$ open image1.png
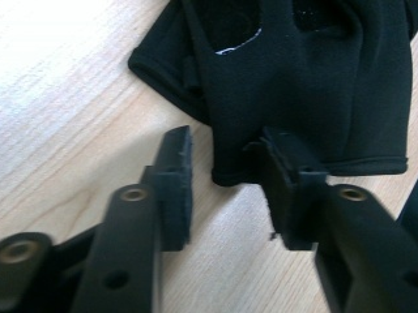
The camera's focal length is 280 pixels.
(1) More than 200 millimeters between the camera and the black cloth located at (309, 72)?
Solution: No.
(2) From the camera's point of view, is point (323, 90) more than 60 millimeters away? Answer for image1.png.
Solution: Yes.
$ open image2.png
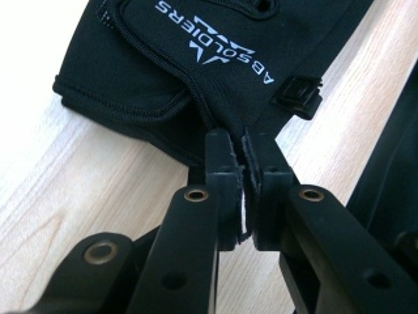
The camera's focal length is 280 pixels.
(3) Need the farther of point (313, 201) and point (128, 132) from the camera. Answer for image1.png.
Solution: point (128, 132)
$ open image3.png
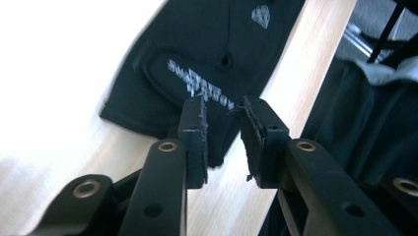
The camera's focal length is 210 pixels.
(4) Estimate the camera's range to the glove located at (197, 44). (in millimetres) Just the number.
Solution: 165
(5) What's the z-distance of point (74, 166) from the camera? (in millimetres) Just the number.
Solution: 145
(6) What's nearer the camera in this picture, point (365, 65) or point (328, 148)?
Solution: point (328, 148)
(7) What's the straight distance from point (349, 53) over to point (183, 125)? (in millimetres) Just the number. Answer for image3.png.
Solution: 1290
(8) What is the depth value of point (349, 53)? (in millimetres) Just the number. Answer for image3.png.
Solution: 1093
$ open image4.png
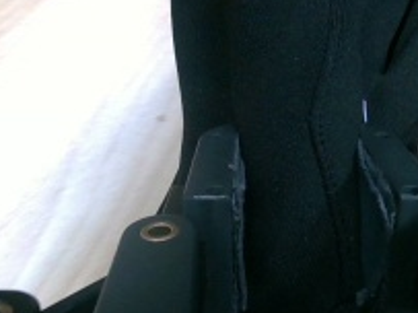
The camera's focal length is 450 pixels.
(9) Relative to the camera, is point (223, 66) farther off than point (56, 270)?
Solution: No.
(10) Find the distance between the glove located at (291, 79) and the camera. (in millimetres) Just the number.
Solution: 93
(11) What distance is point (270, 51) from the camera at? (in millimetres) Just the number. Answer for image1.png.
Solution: 104
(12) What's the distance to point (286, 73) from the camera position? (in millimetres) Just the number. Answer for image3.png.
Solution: 200
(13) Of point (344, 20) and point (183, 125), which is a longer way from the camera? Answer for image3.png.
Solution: point (344, 20)
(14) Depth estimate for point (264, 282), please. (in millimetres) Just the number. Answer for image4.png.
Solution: 90
